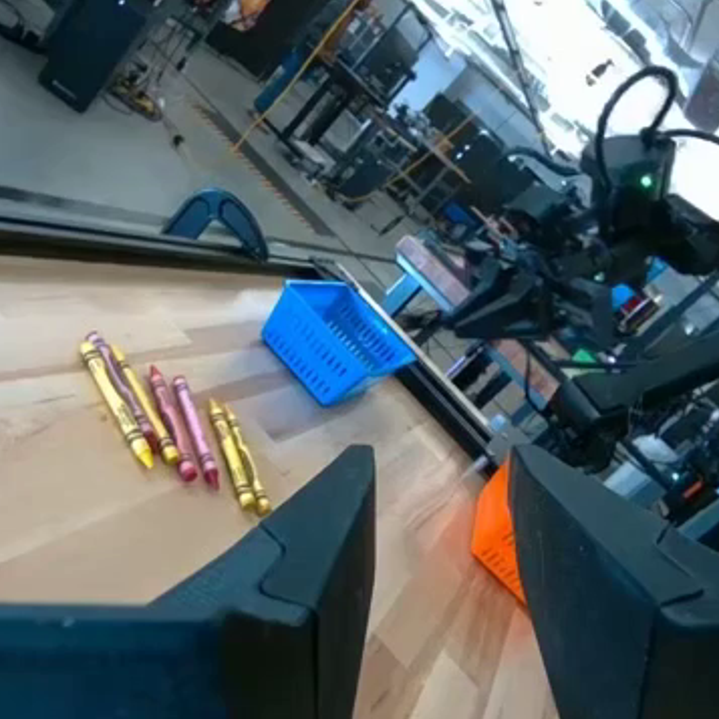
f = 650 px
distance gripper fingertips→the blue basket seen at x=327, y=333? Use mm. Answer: 445 mm
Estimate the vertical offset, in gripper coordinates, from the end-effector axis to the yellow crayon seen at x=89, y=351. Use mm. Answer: Down: 66 mm
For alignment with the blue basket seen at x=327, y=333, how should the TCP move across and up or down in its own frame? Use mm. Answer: Left: 65 mm, down: 105 mm
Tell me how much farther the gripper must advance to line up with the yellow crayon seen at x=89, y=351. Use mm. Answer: 263 mm
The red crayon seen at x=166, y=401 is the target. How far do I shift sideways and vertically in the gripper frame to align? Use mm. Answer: Left: 148 mm, down: 100 mm
